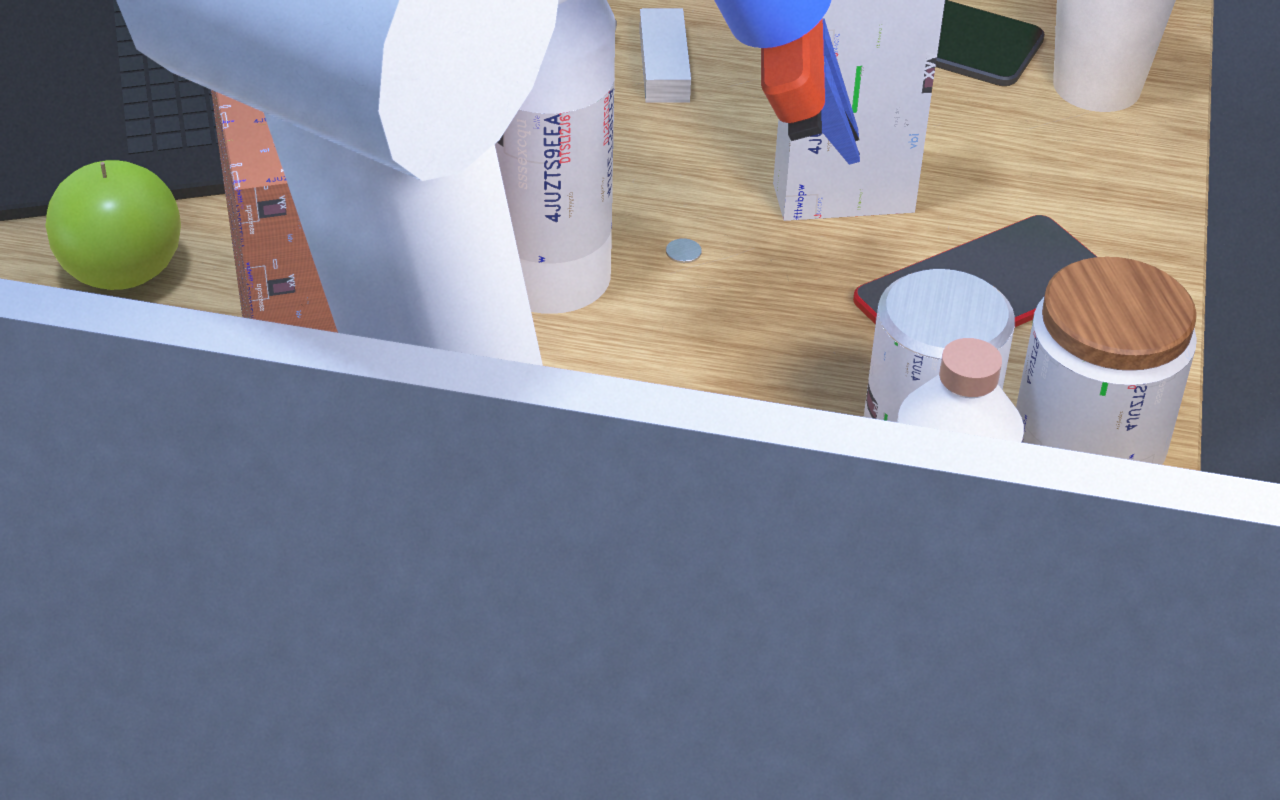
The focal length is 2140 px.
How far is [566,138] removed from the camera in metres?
1.228

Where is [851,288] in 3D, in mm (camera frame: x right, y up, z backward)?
(132, 70, -1341)

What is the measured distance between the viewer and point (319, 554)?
2.727 ft

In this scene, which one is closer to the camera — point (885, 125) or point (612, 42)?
point (612, 42)

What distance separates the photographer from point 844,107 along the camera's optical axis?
1217 mm

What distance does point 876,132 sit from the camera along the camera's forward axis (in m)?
1.348

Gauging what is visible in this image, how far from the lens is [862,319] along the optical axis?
1.320 m

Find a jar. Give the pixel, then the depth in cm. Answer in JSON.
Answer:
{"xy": [1108, 360], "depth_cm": 114.9}

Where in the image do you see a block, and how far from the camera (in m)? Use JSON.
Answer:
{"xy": [664, 56], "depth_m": 1.489}

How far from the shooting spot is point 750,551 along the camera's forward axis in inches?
30.68

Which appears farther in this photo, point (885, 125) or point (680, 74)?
point (680, 74)

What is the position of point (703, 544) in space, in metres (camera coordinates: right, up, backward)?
(0.023, -0.053, -0.782)

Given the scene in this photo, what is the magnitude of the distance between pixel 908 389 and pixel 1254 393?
155.6 cm

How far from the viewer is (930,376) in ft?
3.762

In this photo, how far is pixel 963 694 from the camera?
808mm

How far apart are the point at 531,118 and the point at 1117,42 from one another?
44.8 cm

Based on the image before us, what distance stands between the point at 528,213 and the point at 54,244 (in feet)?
0.942

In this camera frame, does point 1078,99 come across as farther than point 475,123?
Yes

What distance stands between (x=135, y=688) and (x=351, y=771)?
99 millimetres
